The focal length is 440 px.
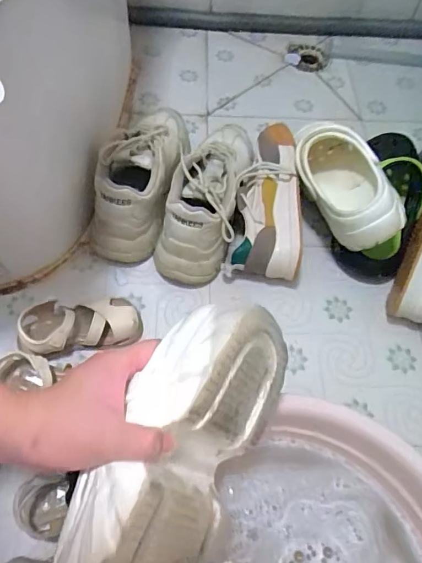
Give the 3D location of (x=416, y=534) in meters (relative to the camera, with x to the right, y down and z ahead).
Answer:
(0.197, 0.243, 0.425)

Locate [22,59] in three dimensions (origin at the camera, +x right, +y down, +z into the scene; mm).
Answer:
(-488, -574, 1147)

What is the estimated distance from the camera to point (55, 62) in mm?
1145

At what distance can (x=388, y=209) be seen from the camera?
22.47 inches

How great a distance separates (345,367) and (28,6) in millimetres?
999

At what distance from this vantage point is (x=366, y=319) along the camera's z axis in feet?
2.094

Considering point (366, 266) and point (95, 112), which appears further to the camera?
point (95, 112)

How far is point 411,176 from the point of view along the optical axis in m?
0.759

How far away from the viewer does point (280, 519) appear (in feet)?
1.391

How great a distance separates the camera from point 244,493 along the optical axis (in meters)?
0.434

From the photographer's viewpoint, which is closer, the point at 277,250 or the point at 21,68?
the point at 277,250

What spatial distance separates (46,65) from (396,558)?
1270 millimetres

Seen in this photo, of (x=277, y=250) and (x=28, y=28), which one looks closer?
(x=277, y=250)

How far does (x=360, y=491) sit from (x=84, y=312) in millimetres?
393

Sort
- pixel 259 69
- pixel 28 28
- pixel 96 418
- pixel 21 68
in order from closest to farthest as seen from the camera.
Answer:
pixel 96 418, pixel 259 69, pixel 28 28, pixel 21 68

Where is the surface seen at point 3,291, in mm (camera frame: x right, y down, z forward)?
(-297, 14, 635)

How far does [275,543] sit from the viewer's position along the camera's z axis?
41.4cm

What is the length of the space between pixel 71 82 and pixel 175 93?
48.7 centimetres

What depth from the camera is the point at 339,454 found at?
456mm

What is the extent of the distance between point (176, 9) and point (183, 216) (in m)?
0.603

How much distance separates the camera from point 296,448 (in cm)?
45.7

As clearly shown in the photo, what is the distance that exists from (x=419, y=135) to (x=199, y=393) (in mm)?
748

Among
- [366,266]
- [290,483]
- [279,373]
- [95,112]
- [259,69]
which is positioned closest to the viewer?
[279,373]
